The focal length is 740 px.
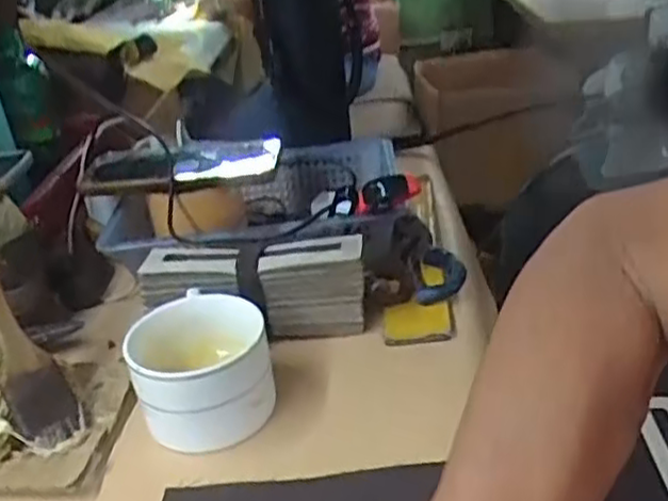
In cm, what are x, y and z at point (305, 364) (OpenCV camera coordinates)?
(-2.0, 7.8, 50.7)

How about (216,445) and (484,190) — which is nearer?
(216,445)

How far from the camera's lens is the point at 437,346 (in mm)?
506

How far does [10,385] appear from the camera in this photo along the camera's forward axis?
0.446 meters

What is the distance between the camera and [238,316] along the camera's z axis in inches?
19.06

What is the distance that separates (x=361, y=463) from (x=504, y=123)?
49.7cm

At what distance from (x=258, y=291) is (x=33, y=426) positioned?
16.6 cm

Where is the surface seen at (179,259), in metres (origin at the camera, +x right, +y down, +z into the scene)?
(-0.110, 0.006, 0.527)

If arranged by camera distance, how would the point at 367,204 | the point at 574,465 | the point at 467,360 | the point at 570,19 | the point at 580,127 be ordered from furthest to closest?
the point at 570,19 → the point at 580,127 → the point at 367,204 → the point at 467,360 → the point at 574,465

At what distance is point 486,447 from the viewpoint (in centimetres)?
26.0

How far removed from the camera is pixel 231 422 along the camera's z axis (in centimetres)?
43.8

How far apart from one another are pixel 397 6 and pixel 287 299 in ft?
7.406

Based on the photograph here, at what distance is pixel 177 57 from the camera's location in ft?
5.574

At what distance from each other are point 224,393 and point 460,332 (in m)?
0.179

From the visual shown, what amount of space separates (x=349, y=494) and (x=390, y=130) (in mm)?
1548

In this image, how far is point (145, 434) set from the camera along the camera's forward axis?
46.1 cm

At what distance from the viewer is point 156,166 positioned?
0.672 meters

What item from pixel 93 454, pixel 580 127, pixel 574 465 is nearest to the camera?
pixel 574 465

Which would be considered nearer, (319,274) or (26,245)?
(319,274)

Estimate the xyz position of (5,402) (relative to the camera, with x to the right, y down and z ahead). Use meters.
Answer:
(-0.198, 0.091, 0.446)

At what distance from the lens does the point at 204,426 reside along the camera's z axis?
43.8 centimetres

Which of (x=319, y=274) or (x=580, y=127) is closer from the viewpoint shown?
(x=319, y=274)

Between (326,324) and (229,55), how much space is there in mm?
1630
